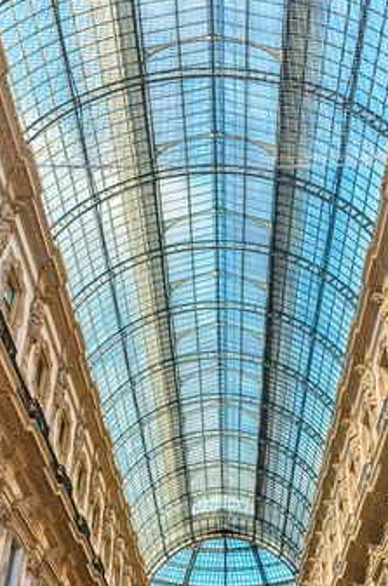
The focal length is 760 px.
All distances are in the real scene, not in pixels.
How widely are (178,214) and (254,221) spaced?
13.9 feet

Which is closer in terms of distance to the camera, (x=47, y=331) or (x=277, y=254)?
(x=47, y=331)

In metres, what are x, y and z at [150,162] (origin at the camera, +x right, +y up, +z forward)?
(-2.10, 6.32, 38.18)

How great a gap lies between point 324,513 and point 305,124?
19975 mm

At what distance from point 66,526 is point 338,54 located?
20.6 meters

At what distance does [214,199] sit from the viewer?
4219cm

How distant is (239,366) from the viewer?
2172 inches

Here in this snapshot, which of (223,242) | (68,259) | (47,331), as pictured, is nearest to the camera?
(47,331)

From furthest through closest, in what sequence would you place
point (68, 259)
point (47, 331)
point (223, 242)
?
point (223, 242)
point (68, 259)
point (47, 331)

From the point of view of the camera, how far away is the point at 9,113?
2194cm

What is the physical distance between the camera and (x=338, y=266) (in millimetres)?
39742

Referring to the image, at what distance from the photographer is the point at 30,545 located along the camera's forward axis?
2400cm

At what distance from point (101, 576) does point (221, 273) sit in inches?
815

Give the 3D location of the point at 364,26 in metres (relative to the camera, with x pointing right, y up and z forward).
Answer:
(6.22, 9.63, 28.56)

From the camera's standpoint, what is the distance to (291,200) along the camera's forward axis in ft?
129

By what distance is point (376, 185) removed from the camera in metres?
33.2

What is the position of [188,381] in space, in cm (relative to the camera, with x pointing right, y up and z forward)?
(-38, -661, 5653)

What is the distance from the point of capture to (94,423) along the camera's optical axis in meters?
34.4

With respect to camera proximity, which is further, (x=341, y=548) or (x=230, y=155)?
(x=230, y=155)

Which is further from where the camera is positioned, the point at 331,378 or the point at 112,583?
the point at 331,378

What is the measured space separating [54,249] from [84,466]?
11.1m

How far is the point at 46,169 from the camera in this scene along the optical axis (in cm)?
3302

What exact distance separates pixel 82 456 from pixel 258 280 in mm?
18113
